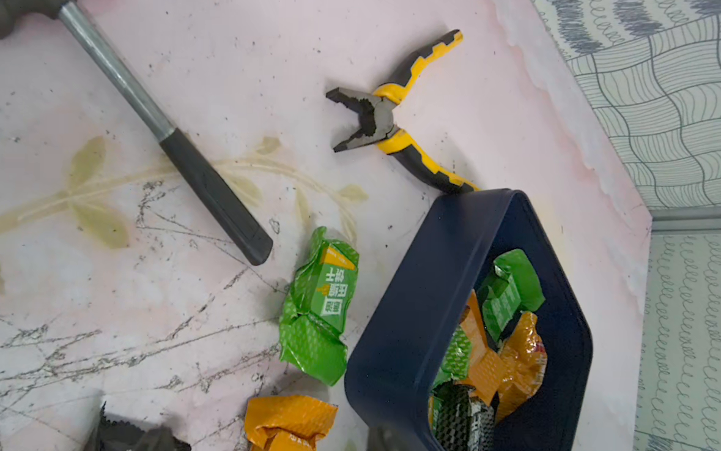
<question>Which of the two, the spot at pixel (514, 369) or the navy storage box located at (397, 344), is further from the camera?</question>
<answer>The spot at pixel (514, 369).</answer>
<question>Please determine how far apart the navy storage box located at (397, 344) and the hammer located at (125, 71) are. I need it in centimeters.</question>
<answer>21.1 cm.</answer>
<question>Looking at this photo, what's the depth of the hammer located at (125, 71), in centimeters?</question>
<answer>16.7 cm.</answer>
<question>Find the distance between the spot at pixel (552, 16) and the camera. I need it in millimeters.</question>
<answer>576 mm.</answer>
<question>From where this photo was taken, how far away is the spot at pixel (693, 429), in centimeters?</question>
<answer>72.9 cm.</answer>
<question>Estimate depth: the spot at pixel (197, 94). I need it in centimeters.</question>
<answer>20.6 cm.</answer>
